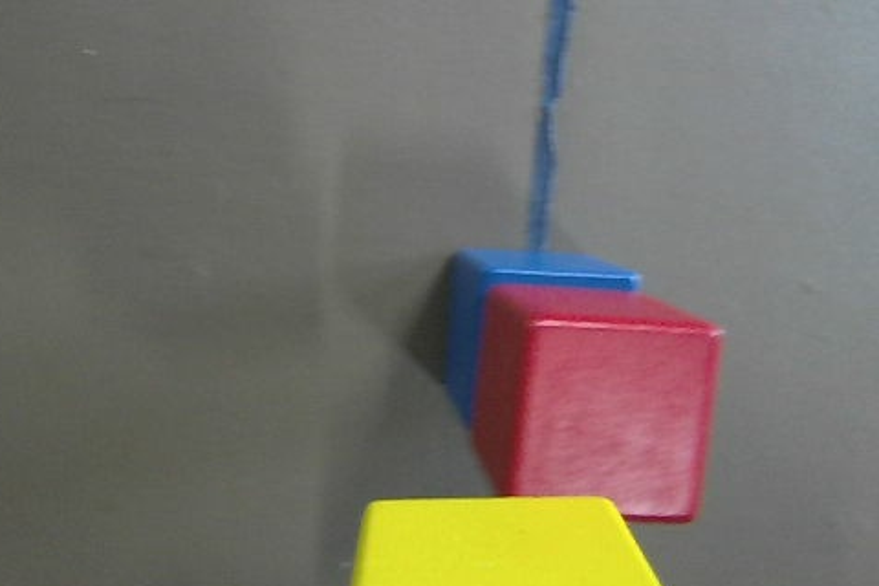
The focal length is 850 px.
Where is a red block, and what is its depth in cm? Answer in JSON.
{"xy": [597, 381], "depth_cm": 20.3}
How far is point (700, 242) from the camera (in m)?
0.312
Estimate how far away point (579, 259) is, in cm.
29.1
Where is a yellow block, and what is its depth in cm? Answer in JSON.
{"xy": [548, 568], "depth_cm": 13.4}
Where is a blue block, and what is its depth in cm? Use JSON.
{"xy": [480, 268], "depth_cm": 25.7}
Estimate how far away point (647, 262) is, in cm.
31.0
